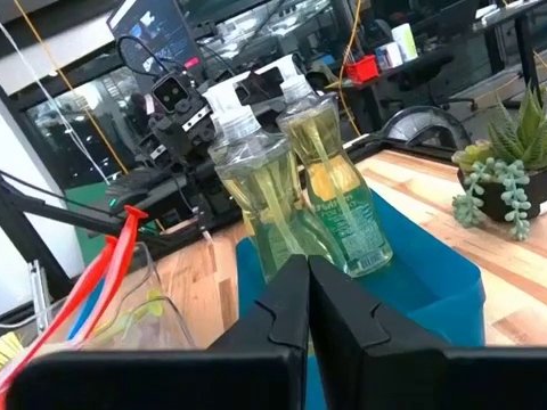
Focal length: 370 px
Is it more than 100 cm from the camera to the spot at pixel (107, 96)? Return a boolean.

True

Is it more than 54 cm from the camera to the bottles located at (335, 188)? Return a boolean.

False

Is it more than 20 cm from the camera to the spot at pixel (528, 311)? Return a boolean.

True

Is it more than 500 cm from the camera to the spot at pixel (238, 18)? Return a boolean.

False

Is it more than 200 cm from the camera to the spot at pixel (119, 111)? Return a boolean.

True

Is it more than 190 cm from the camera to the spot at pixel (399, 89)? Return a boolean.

True

